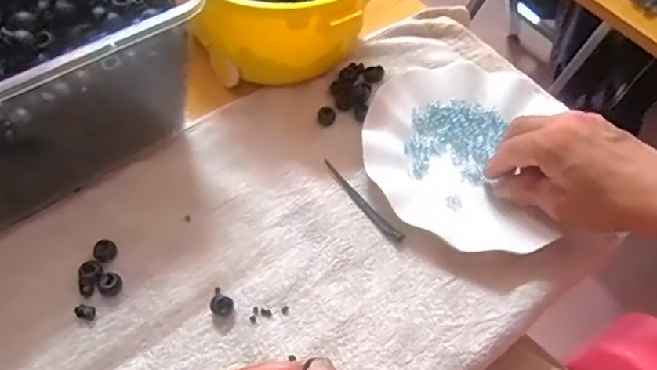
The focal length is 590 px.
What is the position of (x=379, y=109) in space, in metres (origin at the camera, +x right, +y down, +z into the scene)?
(0.043, -0.064, 0.499)

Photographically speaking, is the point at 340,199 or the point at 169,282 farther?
the point at 340,199

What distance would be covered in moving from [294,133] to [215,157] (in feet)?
0.227

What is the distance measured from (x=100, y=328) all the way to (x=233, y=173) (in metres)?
0.150

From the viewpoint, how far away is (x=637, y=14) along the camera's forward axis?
0.648 meters

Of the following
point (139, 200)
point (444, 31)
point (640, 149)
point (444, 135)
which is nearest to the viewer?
point (640, 149)

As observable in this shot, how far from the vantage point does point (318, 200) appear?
0.457m

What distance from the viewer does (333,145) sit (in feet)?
1.619

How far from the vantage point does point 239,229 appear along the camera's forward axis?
44.3 cm

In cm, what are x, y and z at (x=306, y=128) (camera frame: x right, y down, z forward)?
(-1.8, -4.8, 50.3)

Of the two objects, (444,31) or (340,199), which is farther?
(444,31)

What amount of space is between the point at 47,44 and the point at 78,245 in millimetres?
139

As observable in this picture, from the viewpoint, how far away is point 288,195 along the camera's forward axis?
459mm

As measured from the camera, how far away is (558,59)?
108.0 cm

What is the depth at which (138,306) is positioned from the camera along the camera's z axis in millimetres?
402

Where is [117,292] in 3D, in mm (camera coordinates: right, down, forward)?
(-144, 73, 405)

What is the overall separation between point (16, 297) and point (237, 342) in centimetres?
15.0

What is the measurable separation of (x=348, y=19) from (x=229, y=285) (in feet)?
0.717

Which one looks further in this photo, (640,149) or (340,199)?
(340,199)

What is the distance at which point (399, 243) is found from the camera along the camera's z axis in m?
0.444

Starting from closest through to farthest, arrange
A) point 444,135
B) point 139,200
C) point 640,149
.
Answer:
point 640,149
point 139,200
point 444,135

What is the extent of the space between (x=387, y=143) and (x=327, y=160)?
0.052m

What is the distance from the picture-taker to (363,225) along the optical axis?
45.4 centimetres
